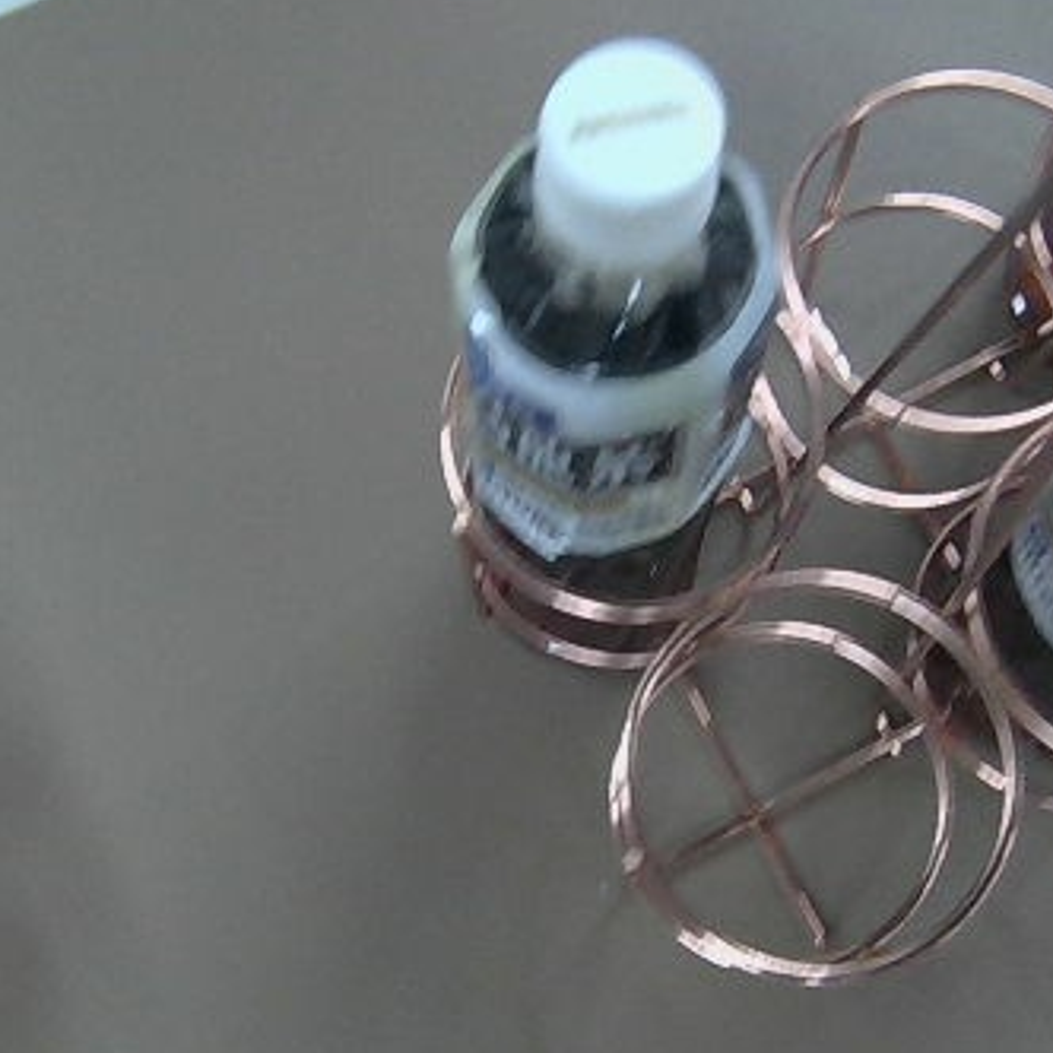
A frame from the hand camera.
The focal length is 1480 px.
Not the length, the width: how wide is the white cap at <632, 118>?
0.030 m
Tell me the distance between the camera and the white cap at <632, 118>.
0.240 m
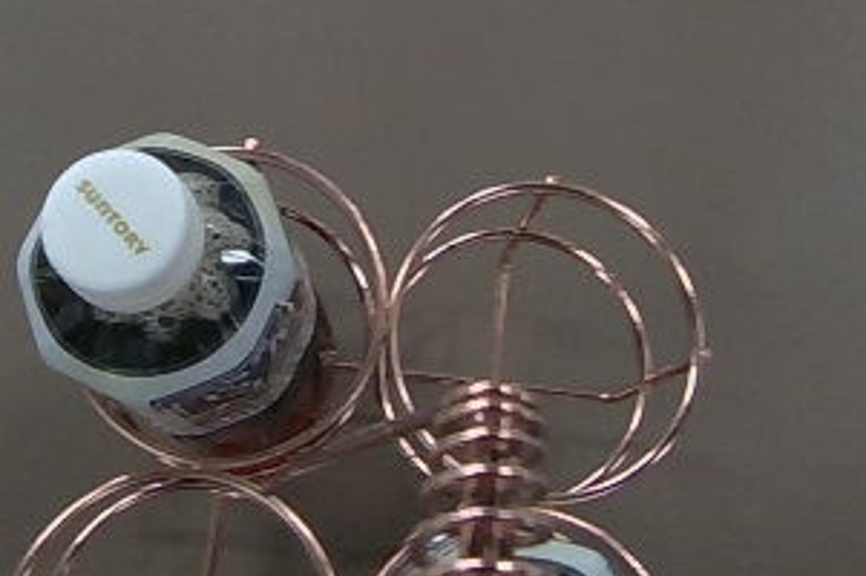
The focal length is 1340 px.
Tell me the distance between the camera and the white cap at <122, 223>.
0.314 m
